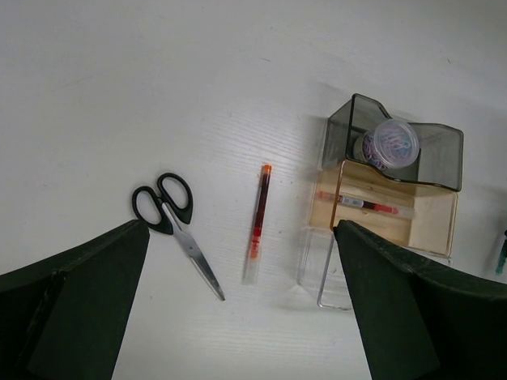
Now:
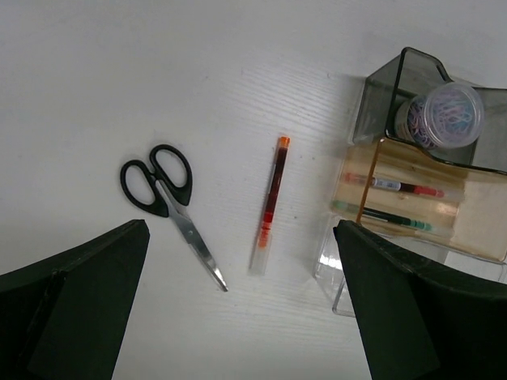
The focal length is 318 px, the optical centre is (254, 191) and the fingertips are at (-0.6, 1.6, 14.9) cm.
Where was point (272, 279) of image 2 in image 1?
[263, 287]
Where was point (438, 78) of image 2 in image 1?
[381, 116]
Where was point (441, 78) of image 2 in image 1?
[384, 116]
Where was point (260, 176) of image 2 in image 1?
[249, 198]
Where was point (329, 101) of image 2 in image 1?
[300, 137]
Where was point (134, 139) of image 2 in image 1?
[143, 170]
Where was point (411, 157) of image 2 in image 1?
[369, 179]
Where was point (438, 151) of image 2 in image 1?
[389, 173]
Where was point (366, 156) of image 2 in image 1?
[333, 178]
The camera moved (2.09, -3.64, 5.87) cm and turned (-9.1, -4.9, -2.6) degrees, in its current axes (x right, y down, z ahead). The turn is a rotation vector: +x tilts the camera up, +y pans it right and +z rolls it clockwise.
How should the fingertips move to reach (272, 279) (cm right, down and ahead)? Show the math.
Same point in image 1: (263, 287)
Lens distortion: small
Corrected for the turn = (263, 287) rotated by (9.1, 4.9, 2.6) degrees = (286, 235)
Shift in y = 235 - 279 = -44 px
Pixels from centre = 235 - 191 = 44 px
Depth = (focal length · move down - pixels from centre · move ahead) / shift = (318 · (-3.64) - 44 · 5.87) / (-44) = (-1157.52 - 258.28) / (-44) = -1415.8 / (-44) = 32.2 cm
Right of the camera = (x - centre x) · depth / focal length = (272 - 254) · 32.2 / 318 = 1.8 cm
Down from the camera = (y - centre y) · depth / focal length = (279 - 191) · 32.2 / 318 = 8.9 cm
From the fingertips = (right, down, depth) - fingertips = (1.8, 8.9, 32.2) - (-0.6, 1.6, 14.9) = (2.4, 7.3, 17.3) cm
Between the fingers? no
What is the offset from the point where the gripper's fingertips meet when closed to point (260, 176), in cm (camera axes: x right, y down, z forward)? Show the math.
Same point in image 1: (249, 198)
Lens distortion: small
Corrected for the turn = (249, 198) rotated by (9.1, 4.9, 2.6) degrees = (277, 148)
Shift in y = 148 - 176 = -28 px
Pixels from centre = 148 - 191 = -43 px
Depth = (focal length · move down - pixels from centre · move ahead) / shift = (318 · (-3.64) - (-43) · 5.87) / (-28) = (-1157.52 - (-252.41)) / (-28) = -905.11 / (-28) = 32.3 cm
Right of the camera = (x - centre x) · depth / focal length = (260 - 254) · 32.3 / 318 = 0.6 cm
Down from the camera = (y - centre y) · depth / focal length = (176 - 191) · 32.3 / 318 = -1.5 cm
From the fingertips = (right, down, depth) - fingertips = (0.6, -1.5, 32.3) - (-0.6, 1.6, 14.9) = (1.2, -3.1, 17.4) cm
Between the fingers? no
